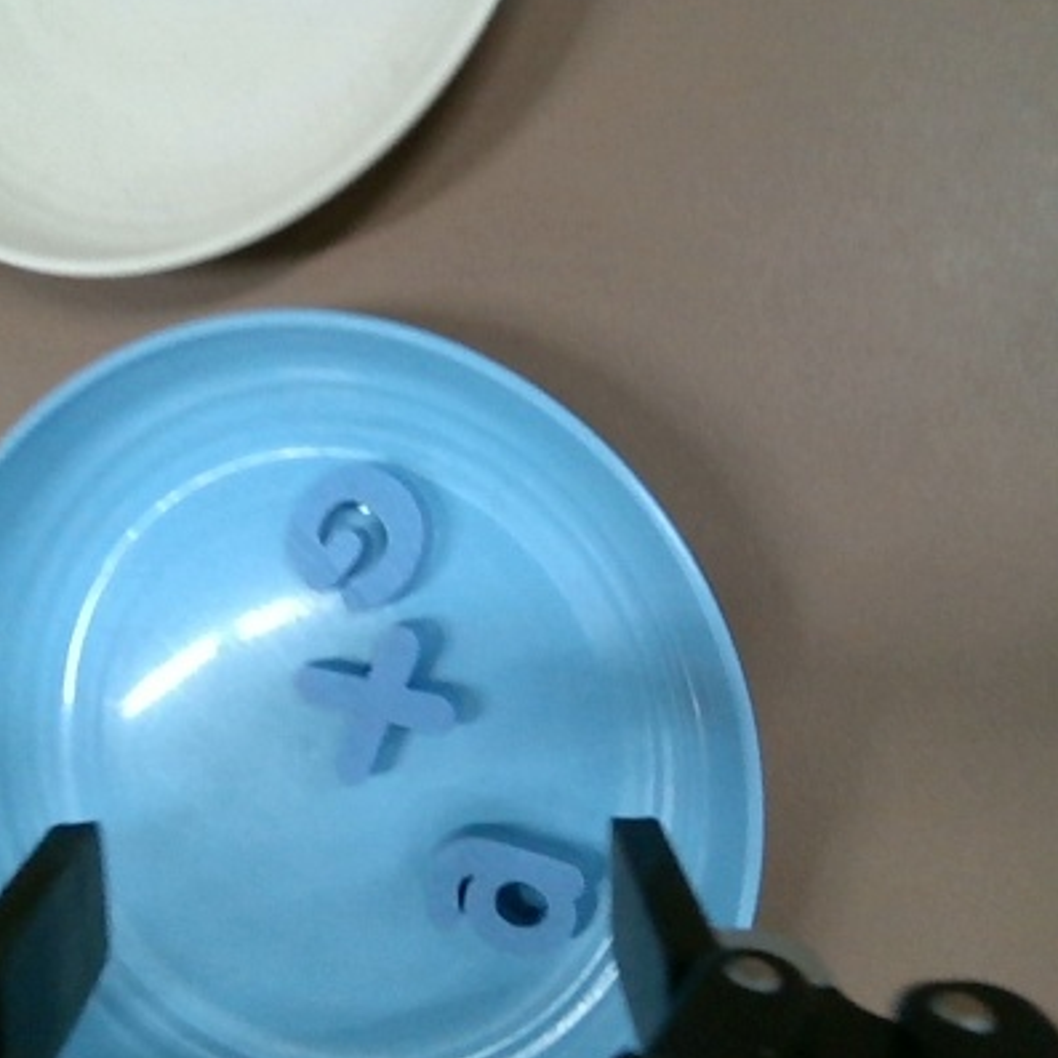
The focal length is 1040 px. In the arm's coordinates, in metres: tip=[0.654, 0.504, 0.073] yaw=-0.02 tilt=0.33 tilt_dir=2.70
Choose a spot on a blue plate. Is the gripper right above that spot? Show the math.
Blue plate: at (299, 603)
Where the gripper would land: (472, 742)
Offset right in the picture: about -0.042 m
Offset up in the picture: about 0.031 m
Picture right, in the arm's axes = (cos(yaw), sin(yaw)) = (cos(-0.02), sin(-0.02)) = (1.000, -0.020)
Picture up, in the arm's axes = (-sin(yaw), cos(yaw)) = (0.020, 1.000)
Move = offset right * picture right + offset up * picture up = -0.042 * (1.000, -0.020) + 0.031 * (0.020, 1.000) = (-0.041, 0.032) m
New position = tip + move = (0.654, 0.504) + (-0.041, 0.032) = (0.613, 0.536) m
Length of the move = sqrt((-0.041)^2 + 0.032^2) = 0.052 m
Lined up (within 0.02 m)? 0.052 >= 0.02, so no
